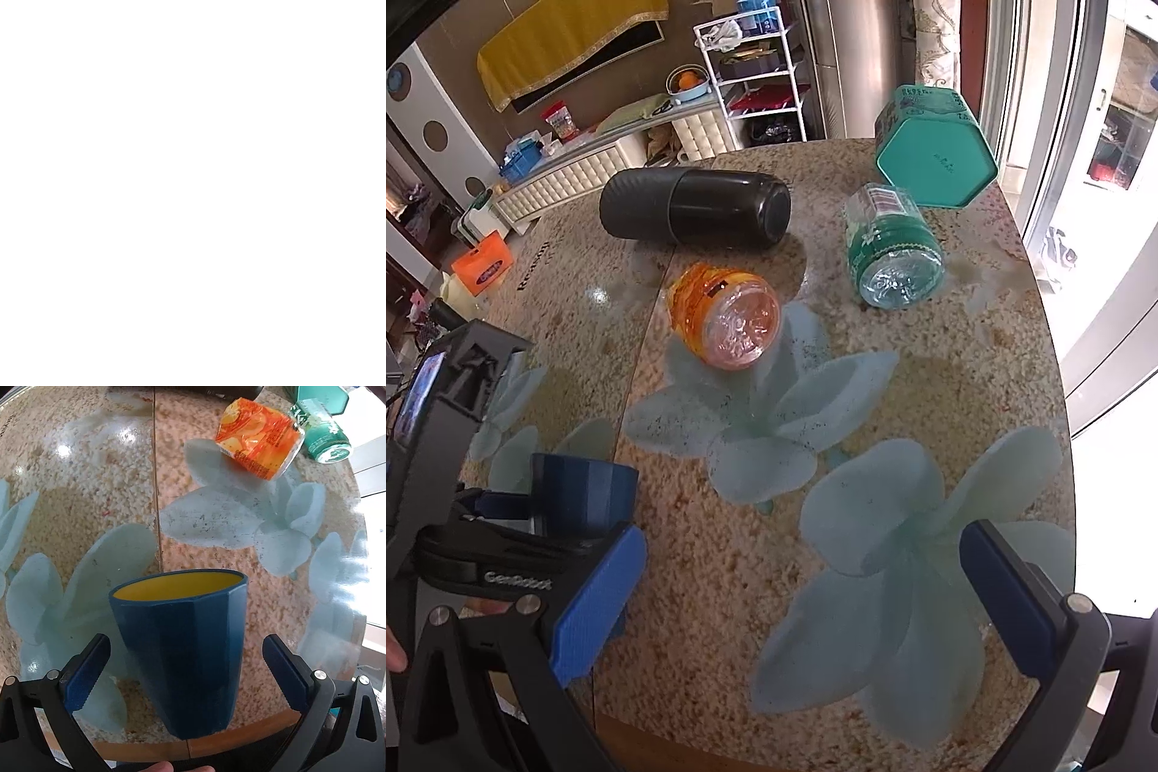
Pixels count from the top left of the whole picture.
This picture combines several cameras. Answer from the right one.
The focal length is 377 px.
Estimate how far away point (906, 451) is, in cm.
22.6
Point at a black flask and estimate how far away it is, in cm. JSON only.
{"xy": [695, 208], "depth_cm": 25.9}
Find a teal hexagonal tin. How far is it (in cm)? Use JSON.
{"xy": [934, 150], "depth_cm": 23.8}
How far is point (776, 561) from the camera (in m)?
0.214
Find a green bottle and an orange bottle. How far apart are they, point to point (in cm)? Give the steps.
Green bottle: at (891, 257), depth ~ 21.1 cm
Orange bottle: at (726, 315), depth ~ 21.4 cm
Gap in the image plane ~ 10.6 cm
Depth gap = 21.4 - 21.1 = 0.3 cm
Total distance = sqrt(gap in the image plane**2 + depth gap**2) = sqrt(10.6**2 + 0.3**2) = 10.6 cm
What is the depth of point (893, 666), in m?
0.181
